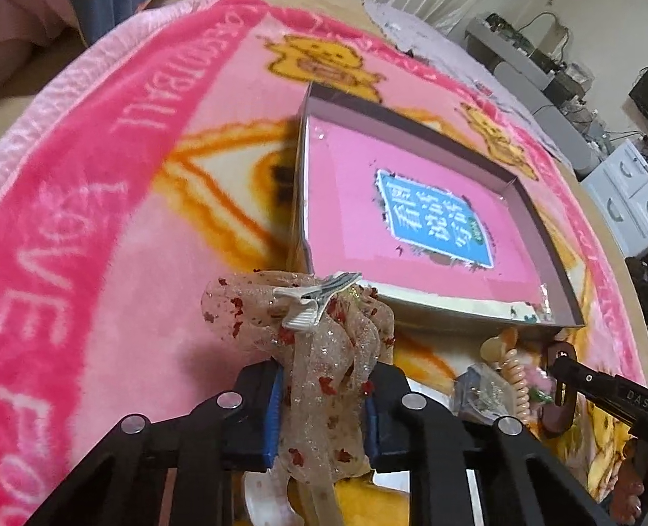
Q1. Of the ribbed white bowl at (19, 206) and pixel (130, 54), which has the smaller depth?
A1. I don't see a ribbed white bowl.

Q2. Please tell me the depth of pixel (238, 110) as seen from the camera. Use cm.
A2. The camera is 26.5 centimetres from pixel (238, 110).

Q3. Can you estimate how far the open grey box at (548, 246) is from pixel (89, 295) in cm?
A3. Estimated: 42.8 centimetres.

